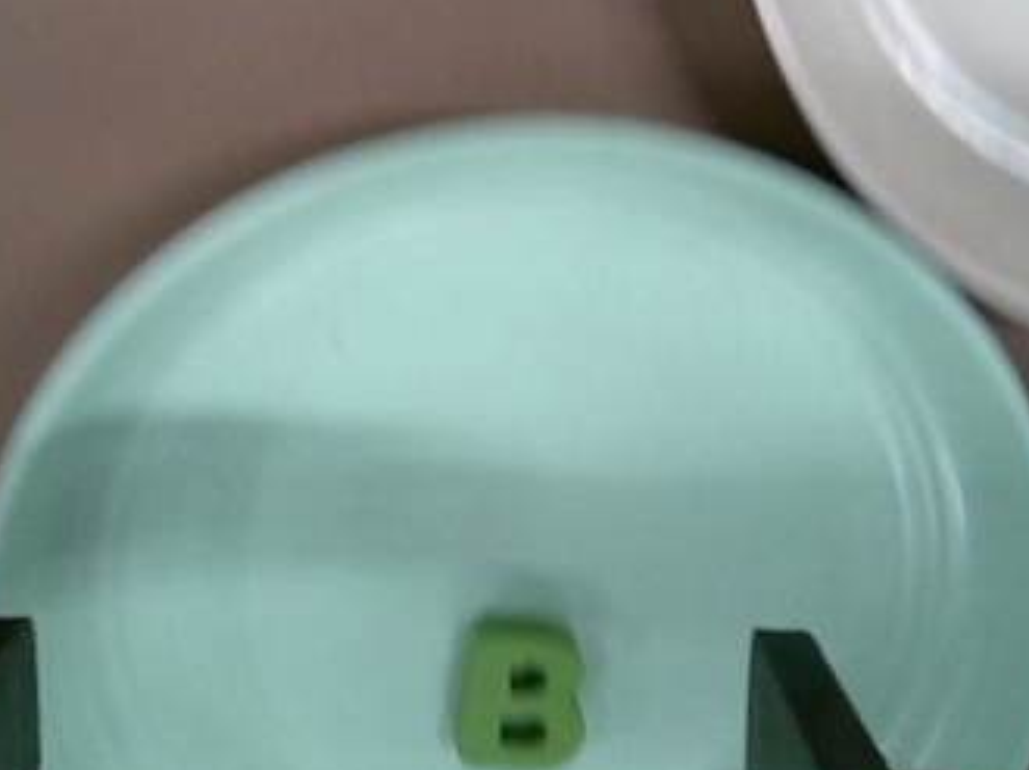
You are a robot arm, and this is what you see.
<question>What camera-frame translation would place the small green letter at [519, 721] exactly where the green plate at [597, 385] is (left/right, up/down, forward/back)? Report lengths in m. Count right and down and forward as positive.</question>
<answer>(0.014, -0.067, -0.009)</answer>
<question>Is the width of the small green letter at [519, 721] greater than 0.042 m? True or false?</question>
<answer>false</answer>
